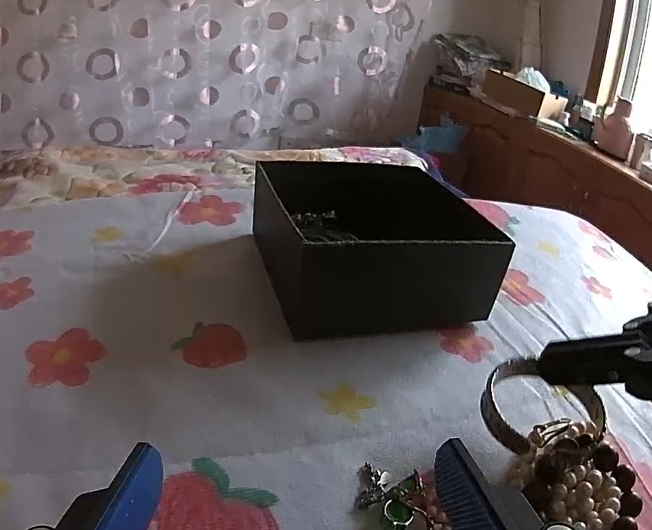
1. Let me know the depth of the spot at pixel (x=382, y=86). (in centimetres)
213.0 cm
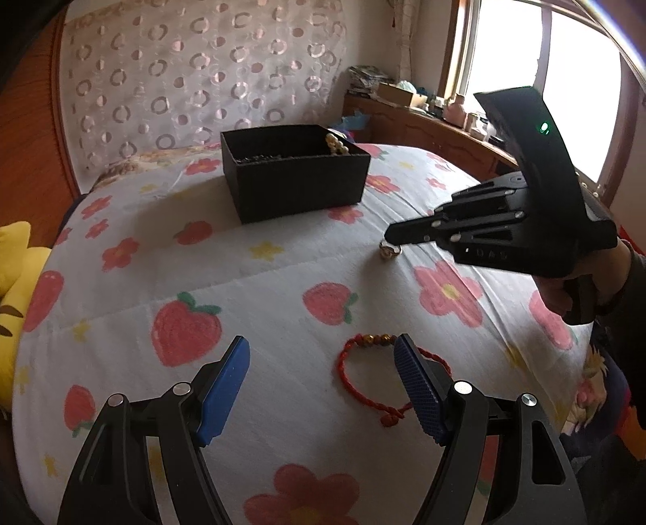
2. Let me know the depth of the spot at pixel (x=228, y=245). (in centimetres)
18.9 cm
